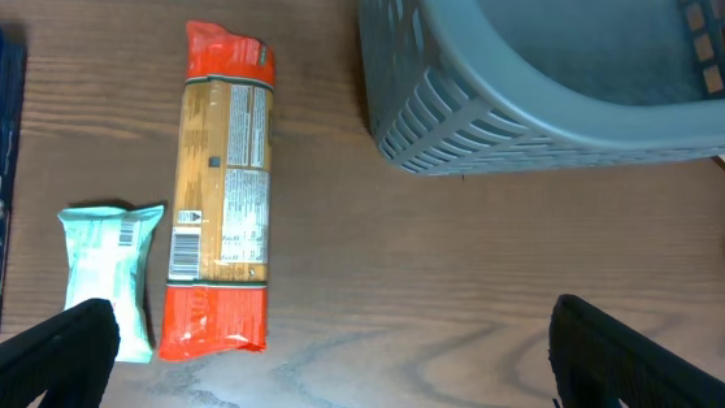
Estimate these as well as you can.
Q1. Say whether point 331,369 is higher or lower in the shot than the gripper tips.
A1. Lower.

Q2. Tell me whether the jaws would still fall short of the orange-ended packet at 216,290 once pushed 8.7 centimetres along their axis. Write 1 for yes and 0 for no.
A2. 1

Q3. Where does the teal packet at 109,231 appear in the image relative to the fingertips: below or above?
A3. Above.

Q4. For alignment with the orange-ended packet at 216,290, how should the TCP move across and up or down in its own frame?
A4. 8.2 centimetres to the left, then 16.6 centimetres down.

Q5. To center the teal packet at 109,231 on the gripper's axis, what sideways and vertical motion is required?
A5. 16.9 centimetres to the left, then 12.2 centimetres down.

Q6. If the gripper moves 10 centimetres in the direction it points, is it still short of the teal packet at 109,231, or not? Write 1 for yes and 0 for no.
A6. 1

